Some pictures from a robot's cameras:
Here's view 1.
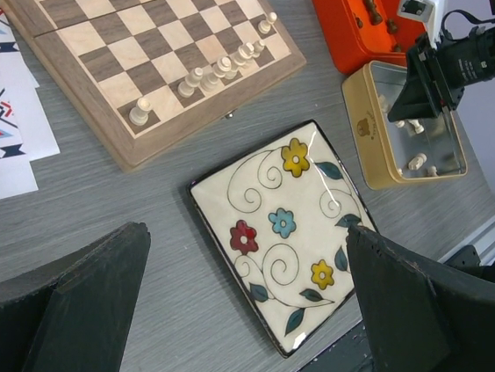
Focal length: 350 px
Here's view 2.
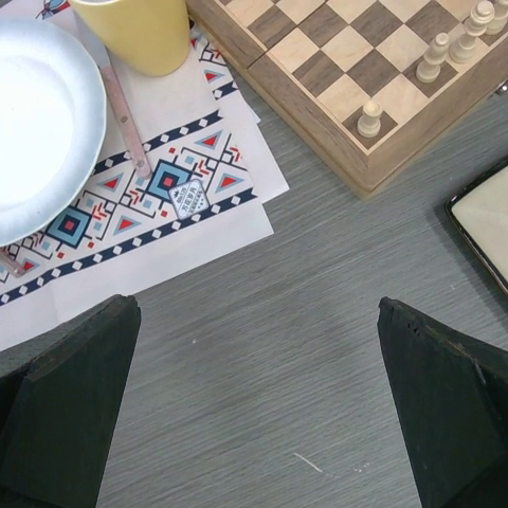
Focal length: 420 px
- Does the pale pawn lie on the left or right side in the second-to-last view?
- left
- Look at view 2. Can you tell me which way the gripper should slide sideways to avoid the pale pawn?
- left
